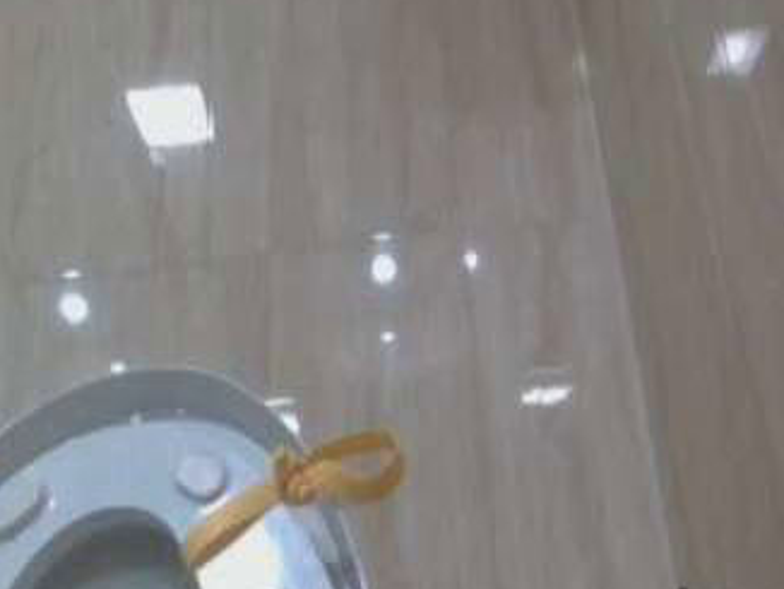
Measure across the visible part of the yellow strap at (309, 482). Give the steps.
Physical span ≈ 14.3 cm
Edge pixels: (198, 525), (398, 449)
Apparent span = sqrt((398 - 198)^2 + (525 - 449)^2) = 214 px
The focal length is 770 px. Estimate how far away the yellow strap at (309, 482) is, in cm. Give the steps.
Distance = focal length * physical span / apparent span = 770 * 14.3 / 214 = 51.5 cm
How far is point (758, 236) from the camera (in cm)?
55.5
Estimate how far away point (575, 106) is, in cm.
97.9
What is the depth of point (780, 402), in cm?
53.7
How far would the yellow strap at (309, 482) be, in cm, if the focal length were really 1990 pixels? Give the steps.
Distance = focal length * physical span / apparent span = 1990 * 14.3 / 214 = 133.0 cm
